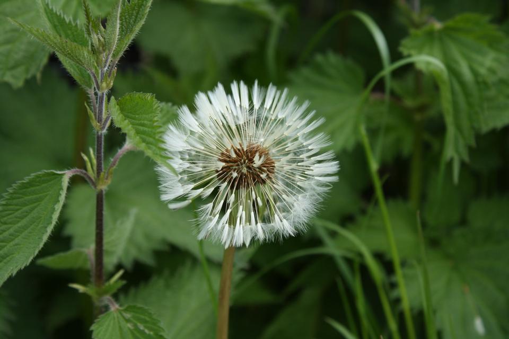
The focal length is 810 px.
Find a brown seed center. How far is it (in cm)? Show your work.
Position in the image: (246, 166)
Endpoints: (217, 170), (275, 163)
Size in pixels = √((275 − 217)² + (170 − 163)²) = 58 px
Actual size ≈ 1.4 cm
Distance from the camera = focal length × actual size ÷ size in pixels = 810 × 1.4 ÷ 58 = 19.6 cm
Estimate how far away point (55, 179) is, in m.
0.20
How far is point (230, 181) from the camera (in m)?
0.20
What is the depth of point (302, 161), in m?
0.21
